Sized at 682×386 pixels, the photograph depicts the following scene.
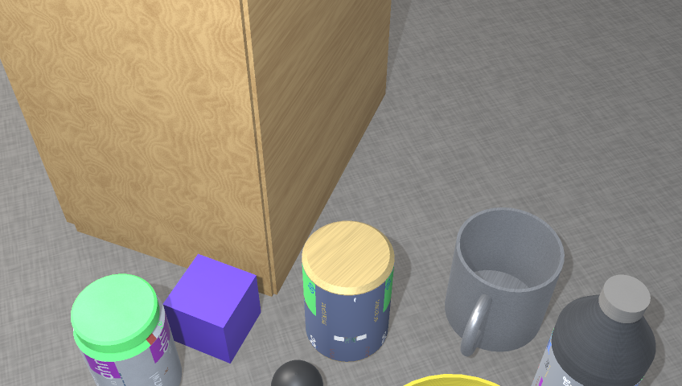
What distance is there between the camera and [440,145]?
84.3 cm

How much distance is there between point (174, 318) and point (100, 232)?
0.153 metres

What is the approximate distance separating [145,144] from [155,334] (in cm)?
15.2

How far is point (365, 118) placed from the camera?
843 mm

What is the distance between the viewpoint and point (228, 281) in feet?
2.131

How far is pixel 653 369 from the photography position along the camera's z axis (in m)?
0.660

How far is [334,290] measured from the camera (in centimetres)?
58.4

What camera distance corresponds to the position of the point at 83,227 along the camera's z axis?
0.749 metres

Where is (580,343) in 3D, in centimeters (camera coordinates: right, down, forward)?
(16.4, 10.4, 52.4)

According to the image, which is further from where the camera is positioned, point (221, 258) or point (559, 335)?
point (221, 258)

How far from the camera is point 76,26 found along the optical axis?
544mm

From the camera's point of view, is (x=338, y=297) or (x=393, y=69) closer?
(x=338, y=297)

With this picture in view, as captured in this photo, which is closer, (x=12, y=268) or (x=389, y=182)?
(x=12, y=268)

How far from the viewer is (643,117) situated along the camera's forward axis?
2.873ft

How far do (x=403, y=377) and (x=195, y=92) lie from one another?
0.982 feet

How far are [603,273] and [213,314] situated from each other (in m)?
0.370

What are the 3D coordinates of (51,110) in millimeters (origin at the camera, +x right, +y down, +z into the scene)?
(-238, -68, 628)
